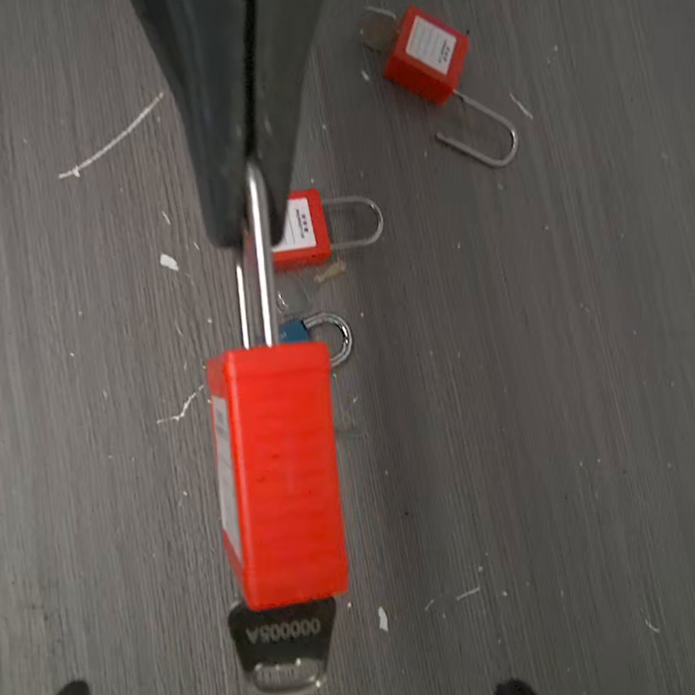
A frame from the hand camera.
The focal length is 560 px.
Determine whether the flat silver key at (x=283, y=651) or the dark grey wood-grain table at (x=616, y=403) is closer to the camera. Return JSON.
Answer:
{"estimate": "flat silver key"}
What distance separates the red block-shaped plastic padlock at (x=283, y=480) from the camera in inches? No need to be exact. Return JSON.
Answer:
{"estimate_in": 4}
Determine whether the red block-shaped plastic padlock at (x=283, y=480) is narrower than 0.32 in. Return JSON.
Answer:
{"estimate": false}
What's the real length of the red block-shaped plastic padlock at (x=283, y=480), longest dimension in inches? No need to be exact. Return JSON.
Answer:
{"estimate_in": 2}
